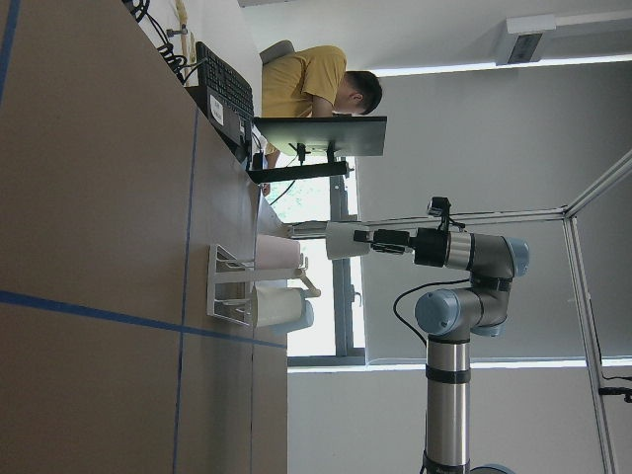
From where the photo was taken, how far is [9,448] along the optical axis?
1.238ft

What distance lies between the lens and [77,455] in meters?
0.46

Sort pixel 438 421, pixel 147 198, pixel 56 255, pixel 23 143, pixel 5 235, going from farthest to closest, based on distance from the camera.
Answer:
pixel 438 421 > pixel 147 198 > pixel 56 255 > pixel 23 143 > pixel 5 235

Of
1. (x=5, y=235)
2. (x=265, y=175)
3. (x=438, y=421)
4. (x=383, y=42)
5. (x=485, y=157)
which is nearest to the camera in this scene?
(x=5, y=235)

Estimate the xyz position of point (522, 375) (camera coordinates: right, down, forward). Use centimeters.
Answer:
(104.0, 68.6, 231.2)

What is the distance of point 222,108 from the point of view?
3.581ft

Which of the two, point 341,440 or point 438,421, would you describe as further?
point 341,440

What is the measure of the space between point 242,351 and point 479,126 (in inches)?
93.28

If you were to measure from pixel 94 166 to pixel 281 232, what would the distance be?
3.247 ft

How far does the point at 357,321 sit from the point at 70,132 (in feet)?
8.09

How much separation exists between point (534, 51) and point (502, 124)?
17.21 inches

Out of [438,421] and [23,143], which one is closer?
[23,143]

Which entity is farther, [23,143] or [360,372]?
[360,372]

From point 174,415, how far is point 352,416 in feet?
6.22

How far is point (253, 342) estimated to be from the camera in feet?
3.62

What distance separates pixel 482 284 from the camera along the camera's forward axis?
0.87 m

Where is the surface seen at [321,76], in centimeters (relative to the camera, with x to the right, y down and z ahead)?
(2.0, -66.4, 186.8)

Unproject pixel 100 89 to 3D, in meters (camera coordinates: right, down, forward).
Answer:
(-0.252, -0.175, 0.534)

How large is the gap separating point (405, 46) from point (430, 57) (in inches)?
7.99

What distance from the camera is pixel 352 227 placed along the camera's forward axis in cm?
90.5

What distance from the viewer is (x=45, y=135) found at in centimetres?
44.2

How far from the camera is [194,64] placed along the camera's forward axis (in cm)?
103.6

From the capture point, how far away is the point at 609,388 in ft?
4.19
